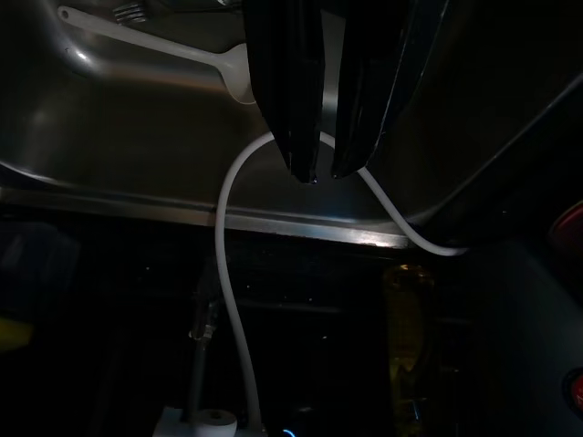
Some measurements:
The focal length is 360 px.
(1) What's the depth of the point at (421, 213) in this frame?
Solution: about 17.4 inches
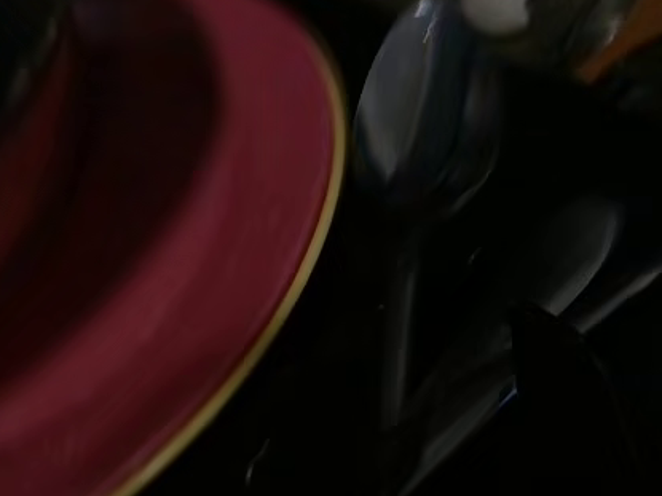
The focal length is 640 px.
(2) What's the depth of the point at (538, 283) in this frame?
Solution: about 5.0 inches
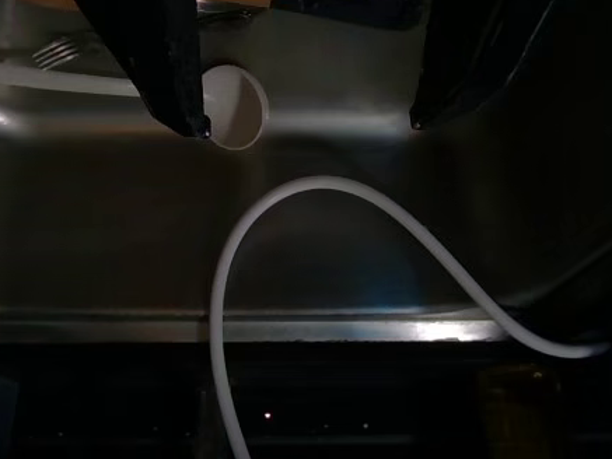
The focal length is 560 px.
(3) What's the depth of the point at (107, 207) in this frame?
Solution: about 19.6 inches
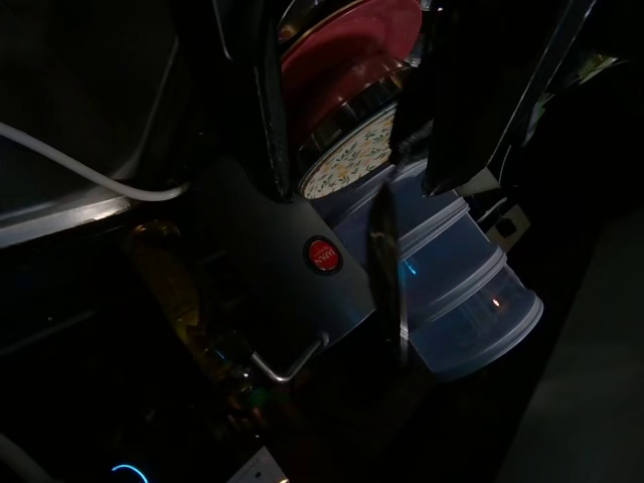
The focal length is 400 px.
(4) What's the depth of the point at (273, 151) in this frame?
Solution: about 3.2 inches
